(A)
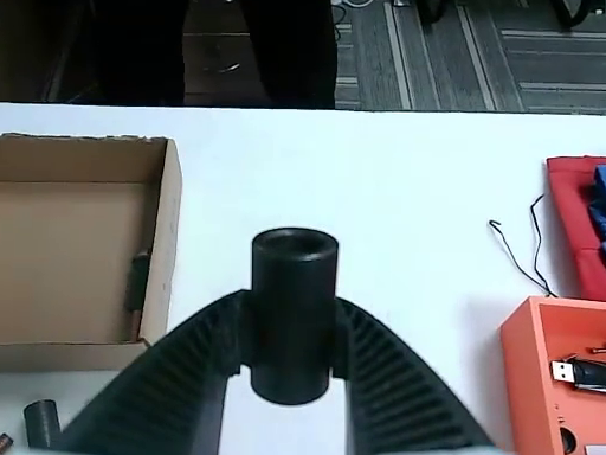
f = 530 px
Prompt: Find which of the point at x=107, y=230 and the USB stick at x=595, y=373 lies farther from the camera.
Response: point at x=107, y=230

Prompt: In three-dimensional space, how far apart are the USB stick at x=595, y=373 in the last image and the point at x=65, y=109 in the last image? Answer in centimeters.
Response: 44.5

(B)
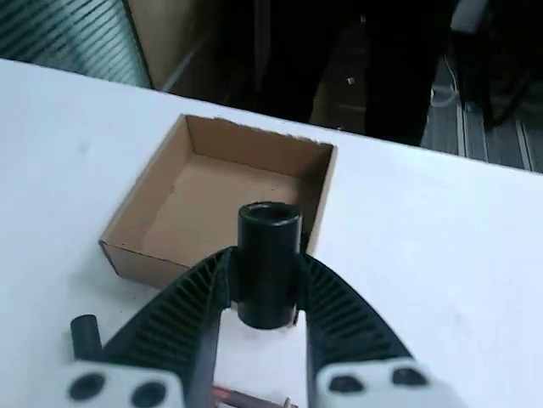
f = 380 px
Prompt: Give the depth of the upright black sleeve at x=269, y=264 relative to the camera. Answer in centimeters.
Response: 13.2

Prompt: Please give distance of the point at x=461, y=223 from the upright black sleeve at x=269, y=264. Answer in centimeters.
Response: 28.1

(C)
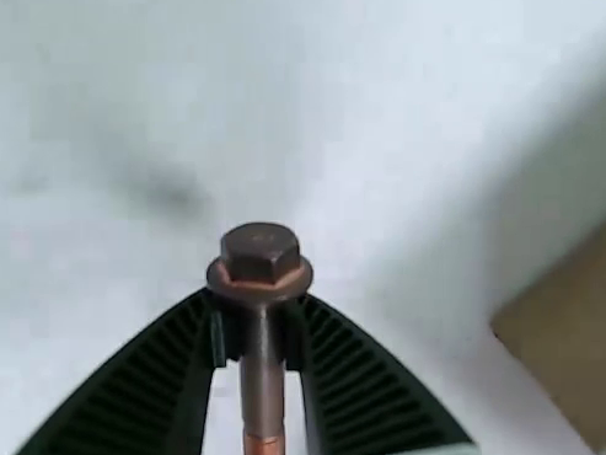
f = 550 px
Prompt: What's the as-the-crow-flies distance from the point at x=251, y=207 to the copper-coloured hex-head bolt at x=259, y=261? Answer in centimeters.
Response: 2.9

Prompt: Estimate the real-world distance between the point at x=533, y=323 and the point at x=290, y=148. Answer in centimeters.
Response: 7.4

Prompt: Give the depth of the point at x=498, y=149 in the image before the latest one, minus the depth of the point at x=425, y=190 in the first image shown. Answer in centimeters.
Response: 91.1

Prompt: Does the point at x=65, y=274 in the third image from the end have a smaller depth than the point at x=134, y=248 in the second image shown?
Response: no

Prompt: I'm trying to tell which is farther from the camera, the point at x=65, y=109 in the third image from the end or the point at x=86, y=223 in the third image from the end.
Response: point at x=65, y=109 in the third image from the end

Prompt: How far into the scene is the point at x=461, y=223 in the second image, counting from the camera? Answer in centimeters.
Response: 35.5

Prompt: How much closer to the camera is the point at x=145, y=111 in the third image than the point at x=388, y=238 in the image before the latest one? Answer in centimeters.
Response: 21.5

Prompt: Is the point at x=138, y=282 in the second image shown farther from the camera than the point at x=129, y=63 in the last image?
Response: yes

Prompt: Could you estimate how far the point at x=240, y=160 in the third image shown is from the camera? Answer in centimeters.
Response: 13.3

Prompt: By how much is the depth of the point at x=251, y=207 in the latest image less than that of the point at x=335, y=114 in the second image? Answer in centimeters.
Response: 108.2

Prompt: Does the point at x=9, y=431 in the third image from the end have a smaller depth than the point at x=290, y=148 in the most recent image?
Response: no

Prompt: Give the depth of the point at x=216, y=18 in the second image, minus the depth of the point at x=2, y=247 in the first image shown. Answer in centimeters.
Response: 103.5

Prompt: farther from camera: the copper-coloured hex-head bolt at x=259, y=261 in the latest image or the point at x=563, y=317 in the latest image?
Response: point at x=563, y=317 in the latest image

